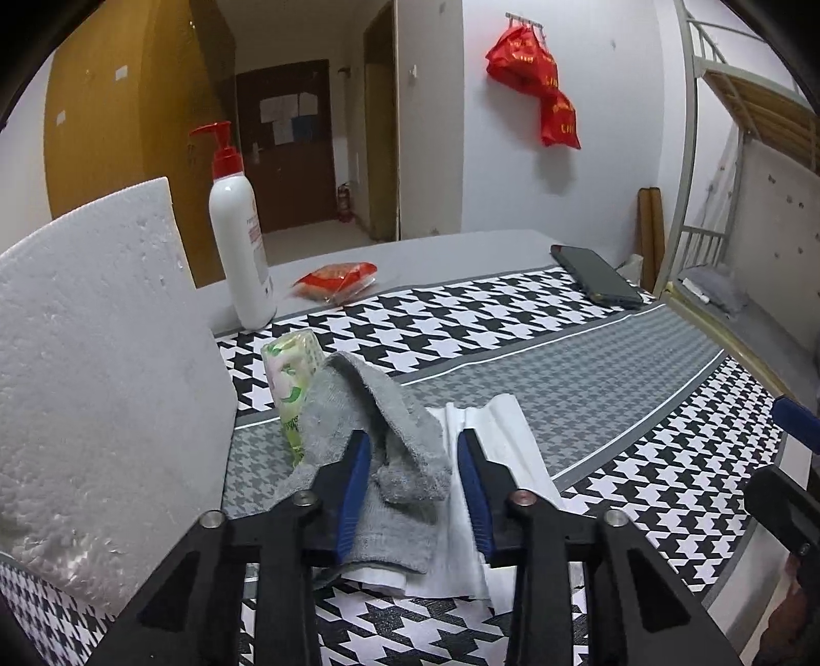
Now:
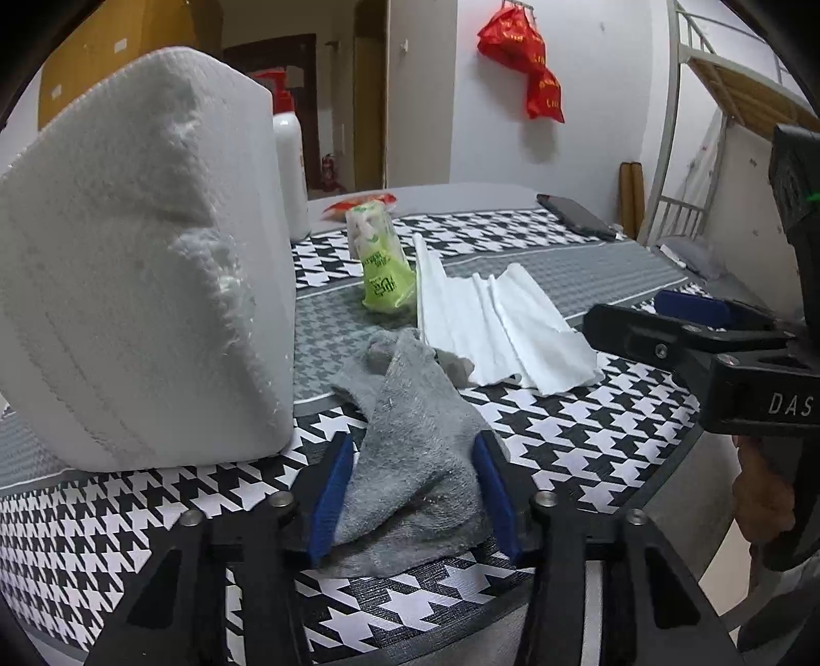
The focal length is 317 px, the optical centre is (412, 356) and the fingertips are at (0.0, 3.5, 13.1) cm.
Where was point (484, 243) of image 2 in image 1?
[477, 335]
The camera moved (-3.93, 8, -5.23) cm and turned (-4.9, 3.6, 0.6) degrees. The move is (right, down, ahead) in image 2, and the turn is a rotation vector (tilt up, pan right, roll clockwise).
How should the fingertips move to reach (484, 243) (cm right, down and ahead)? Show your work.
Same point in image 1: (477, 335)
Lens distortion: too large to triangulate
Depth by eye ≈ 31.7 cm
Right of the camera ≈ 7.7 cm
Down from the camera ≈ -12.1 cm
From the fingertips = (right, down, depth) − fingertips = (7.7, -12.1, 31.7) − (0.0, 3.5, 13.1) = (7.7, -15.6, 18.6) cm
Between the fingers? no
